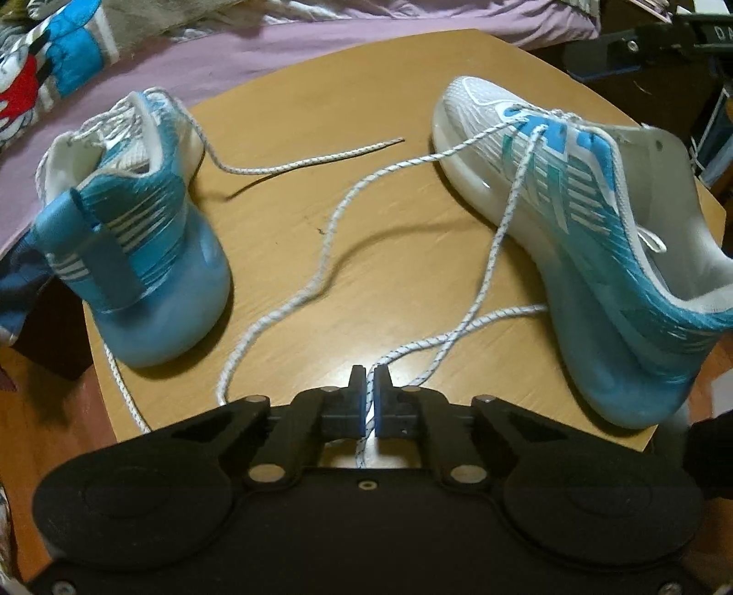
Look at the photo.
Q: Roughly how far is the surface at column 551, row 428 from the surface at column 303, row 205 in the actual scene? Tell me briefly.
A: Around 7.3 inches, point to point.
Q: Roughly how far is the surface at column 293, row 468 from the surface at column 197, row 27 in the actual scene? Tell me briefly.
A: Around 18.3 inches, point to point.
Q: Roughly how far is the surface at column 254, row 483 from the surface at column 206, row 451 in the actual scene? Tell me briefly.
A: Around 0.6 inches, point to point.
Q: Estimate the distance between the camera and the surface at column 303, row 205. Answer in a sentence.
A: It's about 8.2 inches away.
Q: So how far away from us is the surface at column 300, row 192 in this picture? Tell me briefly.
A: Somewhere near 8.5 inches.
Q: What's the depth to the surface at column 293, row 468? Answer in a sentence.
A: It's about 2.4 inches away.
